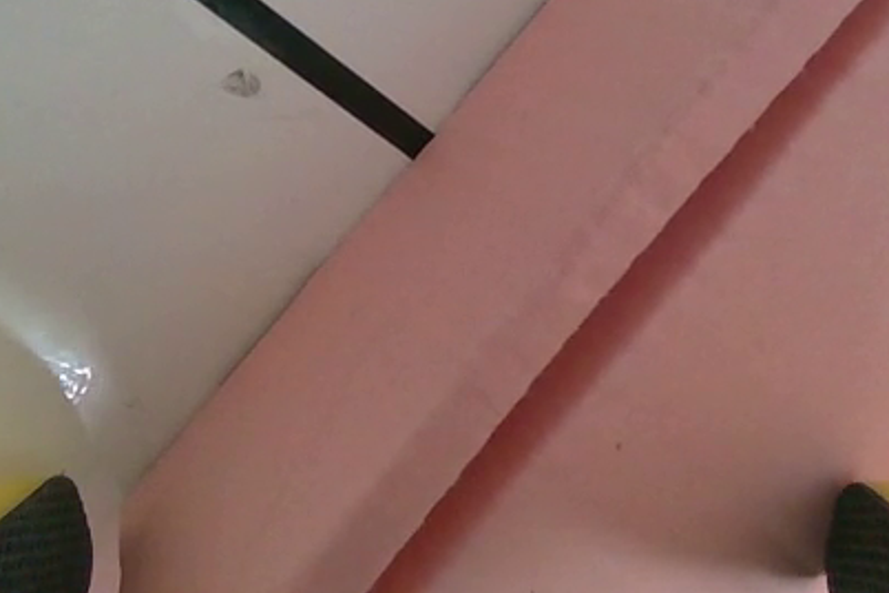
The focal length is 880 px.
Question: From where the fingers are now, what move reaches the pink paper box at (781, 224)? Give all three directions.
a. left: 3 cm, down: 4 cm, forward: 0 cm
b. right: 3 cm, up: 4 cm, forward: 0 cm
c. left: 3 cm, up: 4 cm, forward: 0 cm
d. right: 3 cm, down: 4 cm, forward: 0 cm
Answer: b.

